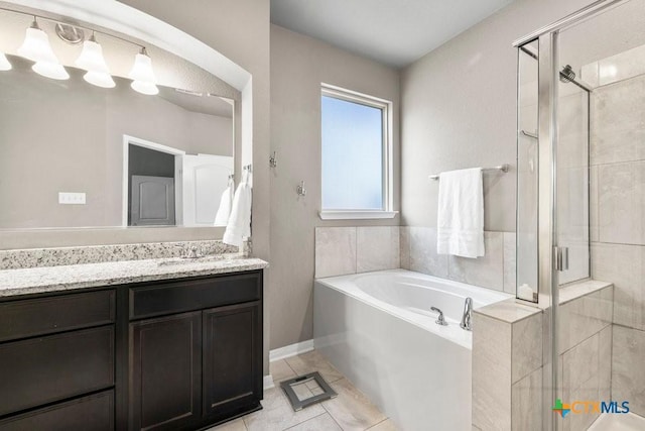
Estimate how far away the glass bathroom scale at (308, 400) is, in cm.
182.2
